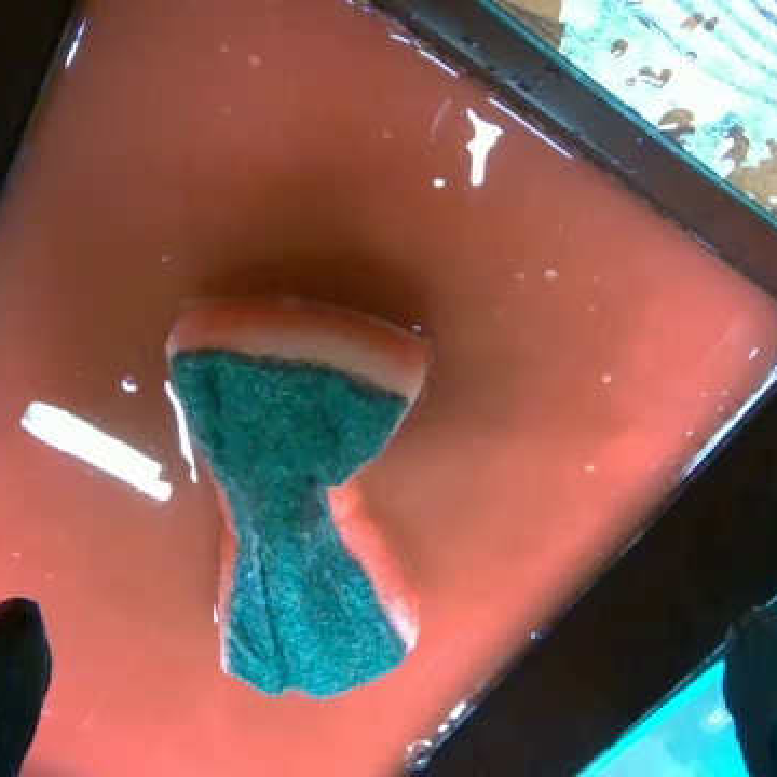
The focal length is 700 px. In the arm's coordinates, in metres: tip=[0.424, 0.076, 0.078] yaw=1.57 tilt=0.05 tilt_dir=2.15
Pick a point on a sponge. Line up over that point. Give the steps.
Sponge: at (296, 374)
Spot straight below the gripper: (374, 445)
Offset right in the image ≈ -0.015 m
Offset up in the image ≈ 0.016 m
Image right, in the arm's axes = (cos(yaw), sin(yaw)) = (cos(1.57), sin(1.57)) = (0.001, 1.000)
Image up, in the arm's axes = (-sin(yaw), cos(yaw)) = (-1.000, 0.001)
Move = offset right * image right + offset up * image up = -0.015 * (0.001, 1.000) + 0.016 * (-1.000, 0.001) = (-0.016, -0.015) m
New position = tip + move = (0.424, 0.076) + (-0.016, -0.015) = (0.408, 0.061) m
Distance to move = sqrt((-0.016)^2 + (-0.015)^2) = 0.022 m
Lined up before moving (within 0.02 m)? 0.022 >= 0.02, so no
